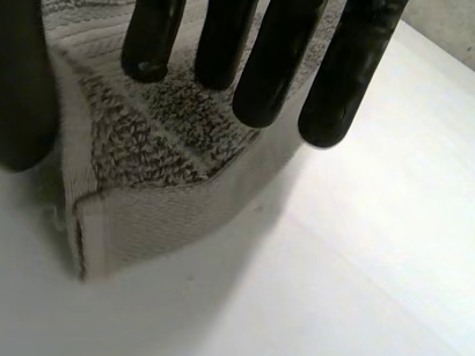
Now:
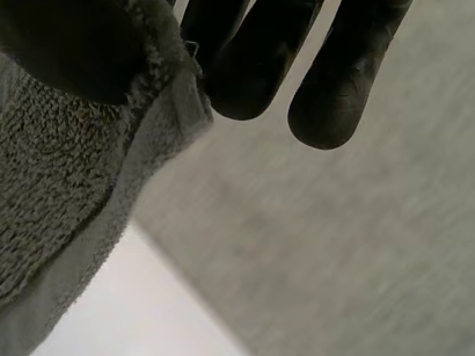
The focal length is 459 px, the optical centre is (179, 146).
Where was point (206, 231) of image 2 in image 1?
out of view
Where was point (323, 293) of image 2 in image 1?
out of view
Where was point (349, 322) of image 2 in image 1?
out of view
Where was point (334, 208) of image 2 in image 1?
out of view
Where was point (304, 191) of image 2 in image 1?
out of view
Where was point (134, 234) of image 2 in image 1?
hidden
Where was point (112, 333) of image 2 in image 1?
[427, 92]
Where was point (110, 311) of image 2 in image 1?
[408, 73]
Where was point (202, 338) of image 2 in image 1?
out of view
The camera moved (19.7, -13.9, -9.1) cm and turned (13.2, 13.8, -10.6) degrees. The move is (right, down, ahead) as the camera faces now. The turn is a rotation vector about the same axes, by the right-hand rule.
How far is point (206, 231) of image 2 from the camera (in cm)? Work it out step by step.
Match in image 1: out of view, so can't triangulate
Estimated depth: about 73.3 cm
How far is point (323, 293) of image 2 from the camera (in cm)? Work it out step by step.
Match in image 1: out of view, so can't triangulate
Estimated depth: about 68.5 cm
